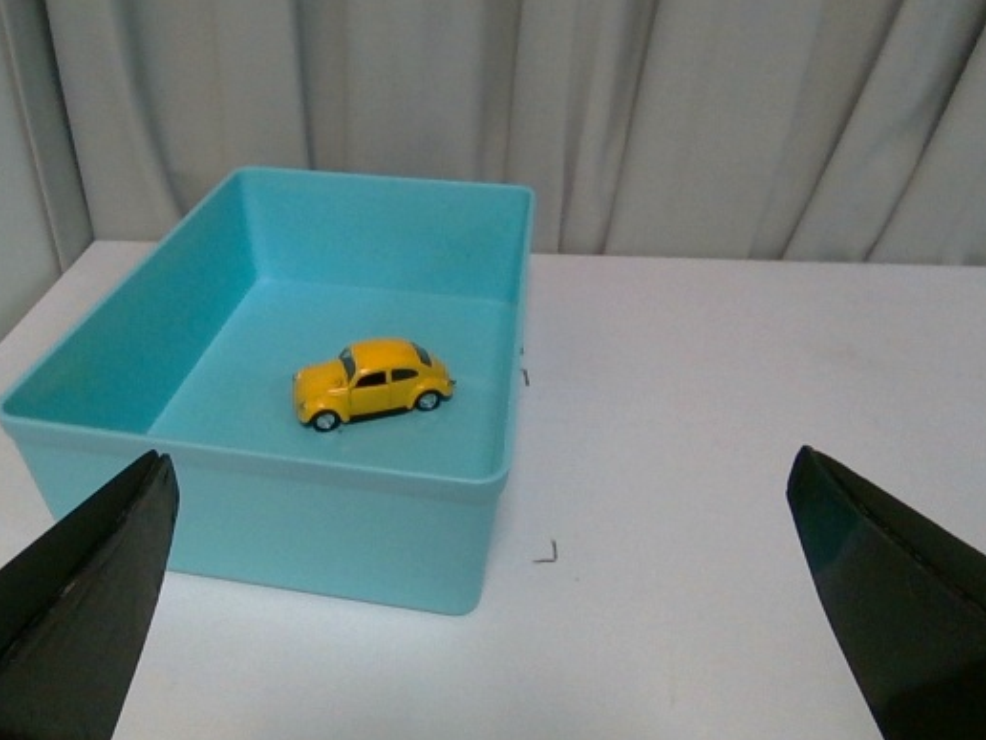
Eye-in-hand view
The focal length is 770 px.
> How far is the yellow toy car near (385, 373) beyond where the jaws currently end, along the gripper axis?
30.8 cm
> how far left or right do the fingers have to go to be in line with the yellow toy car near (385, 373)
1.9 cm to the left
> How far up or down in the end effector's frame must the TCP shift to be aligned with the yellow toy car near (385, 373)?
20.7 cm down
